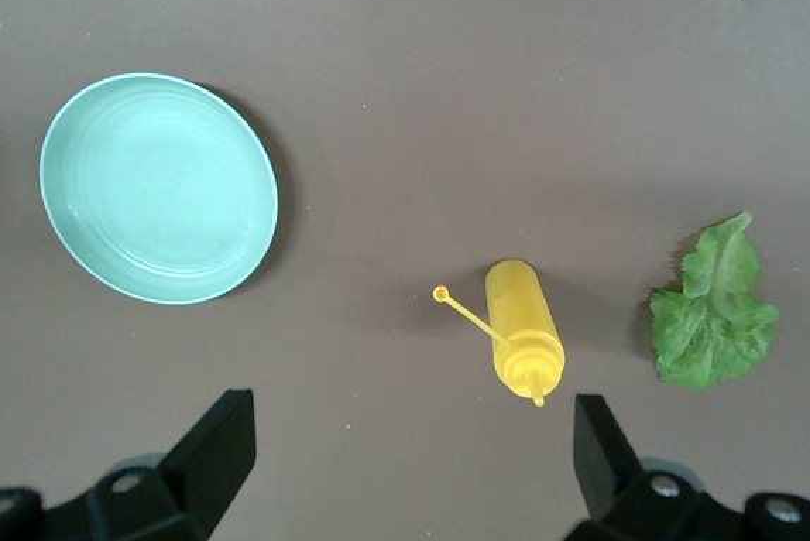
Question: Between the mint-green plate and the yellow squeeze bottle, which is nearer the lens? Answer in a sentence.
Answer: Pretty sure it's the yellow squeeze bottle.

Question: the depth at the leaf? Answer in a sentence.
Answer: It's roughly 499 mm from the lens.

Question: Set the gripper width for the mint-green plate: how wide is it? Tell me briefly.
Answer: About 199 mm across.

